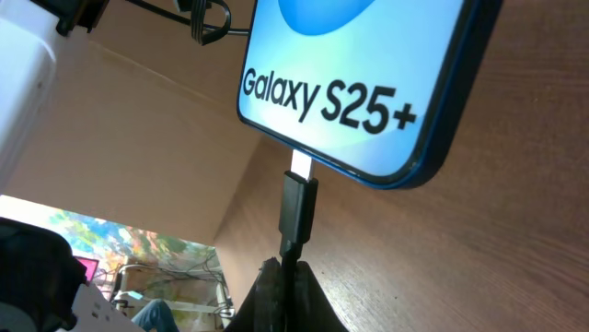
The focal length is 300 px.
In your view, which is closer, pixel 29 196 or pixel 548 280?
pixel 548 280

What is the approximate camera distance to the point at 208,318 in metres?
2.391

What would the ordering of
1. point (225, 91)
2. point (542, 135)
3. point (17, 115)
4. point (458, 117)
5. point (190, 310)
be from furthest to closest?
1. point (190, 310)
2. point (225, 91)
3. point (542, 135)
4. point (17, 115)
5. point (458, 117)

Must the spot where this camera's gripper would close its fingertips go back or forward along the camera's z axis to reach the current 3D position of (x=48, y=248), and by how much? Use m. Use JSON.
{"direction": "forward", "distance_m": 0.165}

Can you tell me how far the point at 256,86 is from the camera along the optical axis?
3.64 inches

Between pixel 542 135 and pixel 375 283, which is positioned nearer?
pixel 542 135

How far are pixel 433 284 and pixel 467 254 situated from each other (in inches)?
1.97

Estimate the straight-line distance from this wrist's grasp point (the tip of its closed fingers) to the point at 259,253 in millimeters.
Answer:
577

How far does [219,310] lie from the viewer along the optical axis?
2422 millimetres

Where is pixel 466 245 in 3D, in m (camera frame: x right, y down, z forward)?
(0.178, 0.082, 0.303)

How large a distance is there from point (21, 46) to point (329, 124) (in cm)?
19.2

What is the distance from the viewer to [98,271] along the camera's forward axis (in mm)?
2154

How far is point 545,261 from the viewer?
0.812ft

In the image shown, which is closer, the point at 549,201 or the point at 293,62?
the point at 293,62

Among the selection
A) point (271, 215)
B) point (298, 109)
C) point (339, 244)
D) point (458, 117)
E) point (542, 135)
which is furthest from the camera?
point (271, 215)

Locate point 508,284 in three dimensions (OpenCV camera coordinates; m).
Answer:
(0.192, 0.106, 0.263)

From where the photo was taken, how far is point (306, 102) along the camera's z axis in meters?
0.072

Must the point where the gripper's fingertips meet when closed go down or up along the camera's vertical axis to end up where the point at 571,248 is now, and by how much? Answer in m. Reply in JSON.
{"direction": "down", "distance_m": 0.032}

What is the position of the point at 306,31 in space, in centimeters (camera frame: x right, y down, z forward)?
(0.4, -3.3, 7.4)

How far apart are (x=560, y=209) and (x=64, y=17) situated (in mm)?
384

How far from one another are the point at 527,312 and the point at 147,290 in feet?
7.979

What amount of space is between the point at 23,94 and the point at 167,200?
68.1 cm

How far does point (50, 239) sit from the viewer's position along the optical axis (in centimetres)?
26.8

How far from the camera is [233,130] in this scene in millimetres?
829

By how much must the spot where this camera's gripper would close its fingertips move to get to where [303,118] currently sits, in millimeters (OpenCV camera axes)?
(3, -46, -22)

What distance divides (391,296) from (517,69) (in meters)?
0.291

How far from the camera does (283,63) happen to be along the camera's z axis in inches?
3.20
